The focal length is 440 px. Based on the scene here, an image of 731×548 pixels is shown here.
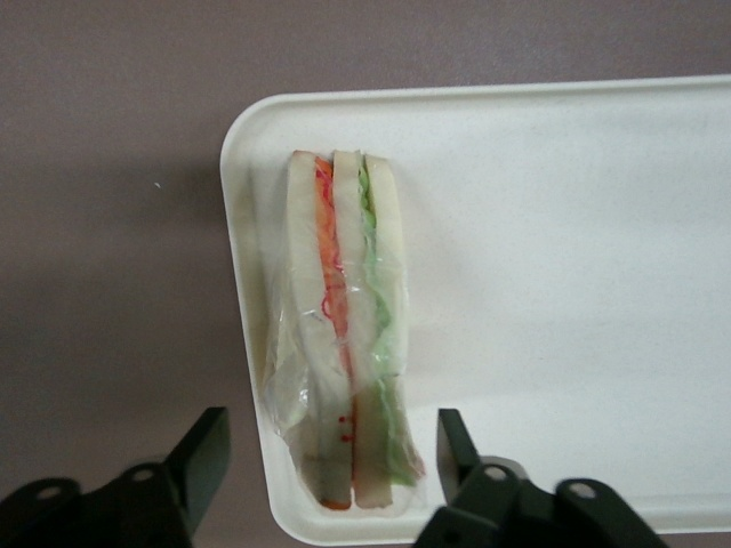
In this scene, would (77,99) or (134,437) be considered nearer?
(77,99)

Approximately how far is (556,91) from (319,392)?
171 millimetres

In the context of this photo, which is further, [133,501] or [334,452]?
[334,452]

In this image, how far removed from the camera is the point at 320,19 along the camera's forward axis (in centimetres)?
19.6

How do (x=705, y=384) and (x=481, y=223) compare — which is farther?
(x=705, y=384)

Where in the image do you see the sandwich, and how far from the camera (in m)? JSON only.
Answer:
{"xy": [348, 331], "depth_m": 0.165}

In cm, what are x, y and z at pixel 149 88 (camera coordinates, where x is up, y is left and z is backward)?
(8.9, 10.2, -20.5)

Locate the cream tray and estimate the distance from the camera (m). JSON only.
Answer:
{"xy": [571, 285], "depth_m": 0.234}

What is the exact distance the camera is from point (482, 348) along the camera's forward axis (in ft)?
0.81

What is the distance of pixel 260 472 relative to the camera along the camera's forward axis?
0.28 metres

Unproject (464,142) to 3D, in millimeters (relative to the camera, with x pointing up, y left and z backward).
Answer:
(66, -46, -212)

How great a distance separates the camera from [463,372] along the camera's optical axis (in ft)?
0.82

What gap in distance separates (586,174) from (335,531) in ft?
0.85

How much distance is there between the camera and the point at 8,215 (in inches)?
8.83

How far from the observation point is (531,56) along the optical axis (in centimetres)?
20.0

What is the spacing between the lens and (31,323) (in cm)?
24.3

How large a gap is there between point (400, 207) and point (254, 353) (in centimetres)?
11.2

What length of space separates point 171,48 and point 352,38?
0.08m

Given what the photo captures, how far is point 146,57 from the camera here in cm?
20.1
